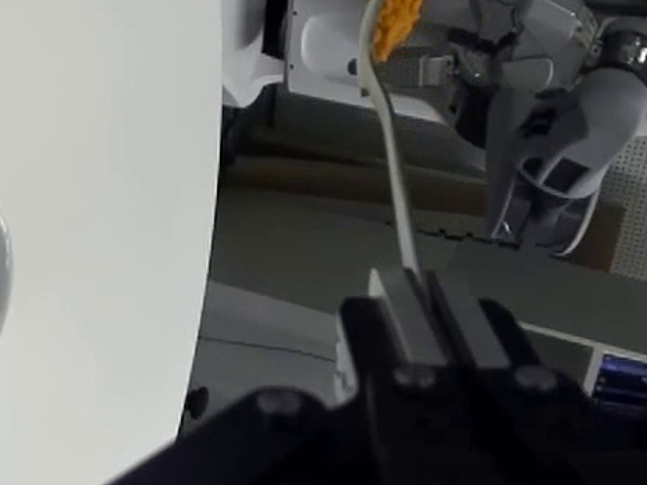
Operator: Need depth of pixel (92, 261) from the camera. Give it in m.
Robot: 0.627 m
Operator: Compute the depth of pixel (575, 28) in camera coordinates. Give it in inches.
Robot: 42.3 in
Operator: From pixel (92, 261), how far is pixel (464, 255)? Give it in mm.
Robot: 2140 mm
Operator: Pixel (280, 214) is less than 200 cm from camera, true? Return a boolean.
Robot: false
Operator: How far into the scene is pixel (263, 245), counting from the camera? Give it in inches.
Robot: 105.8 in
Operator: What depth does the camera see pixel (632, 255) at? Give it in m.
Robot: 2.866 m
